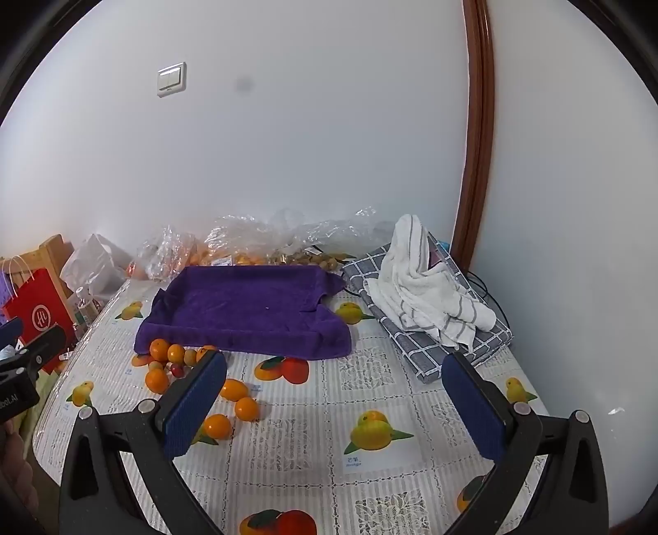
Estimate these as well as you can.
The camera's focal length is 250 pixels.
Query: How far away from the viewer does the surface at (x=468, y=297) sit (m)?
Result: Somewhere near 0.428 metres.
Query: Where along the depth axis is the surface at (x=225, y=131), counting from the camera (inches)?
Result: The camera is 19.6 inches from the surface at (x=225, y=131).
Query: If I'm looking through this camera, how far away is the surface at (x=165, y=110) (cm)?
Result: Somewhere near 43.8 centimetres.
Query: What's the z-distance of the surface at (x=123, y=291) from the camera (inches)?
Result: The depth is 19.5 inches.
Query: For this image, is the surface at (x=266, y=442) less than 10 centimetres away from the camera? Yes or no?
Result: No.
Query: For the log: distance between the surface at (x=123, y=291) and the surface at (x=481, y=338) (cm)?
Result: It's about 82.1 centimetres.
